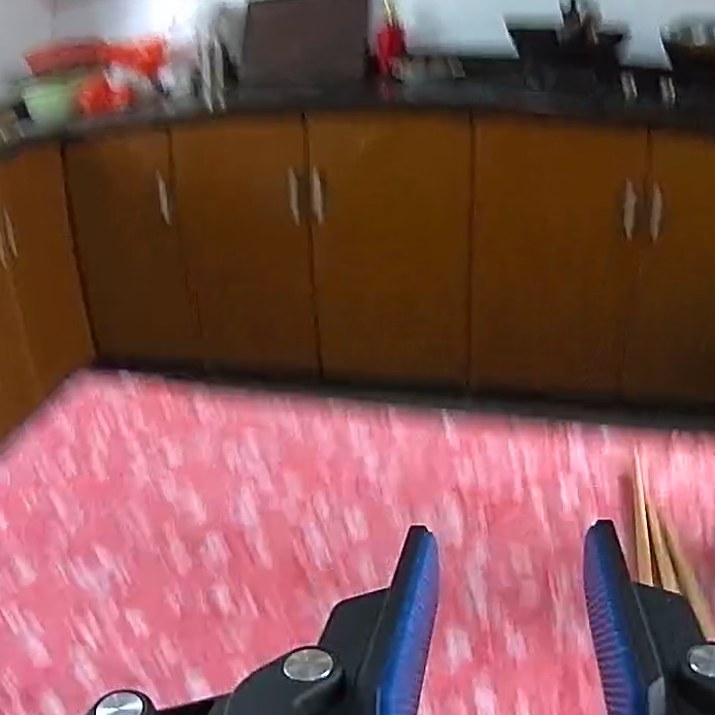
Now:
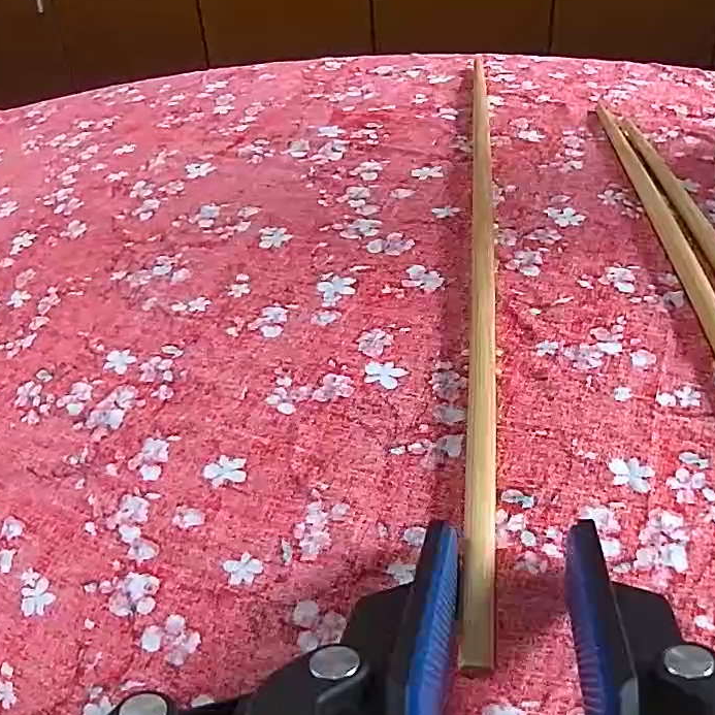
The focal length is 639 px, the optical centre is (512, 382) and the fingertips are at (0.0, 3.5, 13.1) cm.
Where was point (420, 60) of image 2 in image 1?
[517, 436]
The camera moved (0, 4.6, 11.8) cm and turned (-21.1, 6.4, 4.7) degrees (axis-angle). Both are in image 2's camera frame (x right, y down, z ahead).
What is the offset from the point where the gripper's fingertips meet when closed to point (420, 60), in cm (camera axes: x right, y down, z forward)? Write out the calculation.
Same point in image 1: (517, 436)
Lens distortion: too large to triangulate
Depth by eye: about 28.8 cm
Right of the camera: about -4.6 cm
Down from the camera: about -16.1 cm
Offset = (right, down, depth) - fingertips = (-4.6, -16.1, 28.8) - (0.0, 3.5, 13.1) = (-4.6, -19.6, 15.7) cm
Between the fingers? no
